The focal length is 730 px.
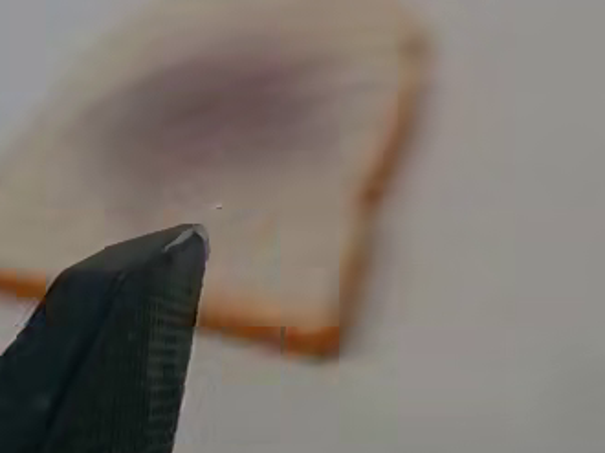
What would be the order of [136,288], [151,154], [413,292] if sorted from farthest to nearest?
[151,154], [413,292], [136,288]

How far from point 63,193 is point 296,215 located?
0.07 m

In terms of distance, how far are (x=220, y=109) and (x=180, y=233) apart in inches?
5.06

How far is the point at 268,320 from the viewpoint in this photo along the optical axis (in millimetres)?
172

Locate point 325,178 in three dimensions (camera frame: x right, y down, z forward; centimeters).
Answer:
(0.6, -1.3, 20.2)

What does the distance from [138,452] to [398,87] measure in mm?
166

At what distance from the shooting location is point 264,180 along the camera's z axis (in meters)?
0.20

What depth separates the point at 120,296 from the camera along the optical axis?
3.00 inches

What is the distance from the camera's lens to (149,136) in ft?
0.73

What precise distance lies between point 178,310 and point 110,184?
12.5 cm

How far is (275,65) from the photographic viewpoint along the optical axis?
0.782 ft

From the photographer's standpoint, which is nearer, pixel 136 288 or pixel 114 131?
pixel 136 288

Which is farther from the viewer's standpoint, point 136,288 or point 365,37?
point 365,37

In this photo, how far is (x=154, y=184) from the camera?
0.21 metres

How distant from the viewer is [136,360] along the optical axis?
8.0 cm

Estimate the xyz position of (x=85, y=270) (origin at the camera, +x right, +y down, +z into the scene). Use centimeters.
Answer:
(-2.3, 0.5, 8.1)

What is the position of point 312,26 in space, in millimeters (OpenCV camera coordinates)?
(3, -69, 252)

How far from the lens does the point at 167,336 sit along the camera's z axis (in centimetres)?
9.0

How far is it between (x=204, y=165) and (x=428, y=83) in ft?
0.24

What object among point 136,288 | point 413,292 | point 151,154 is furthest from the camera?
point 151,154

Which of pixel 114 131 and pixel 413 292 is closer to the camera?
pixel 413 292

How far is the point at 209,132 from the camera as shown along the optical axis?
0.718ft

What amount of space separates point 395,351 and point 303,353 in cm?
2.0
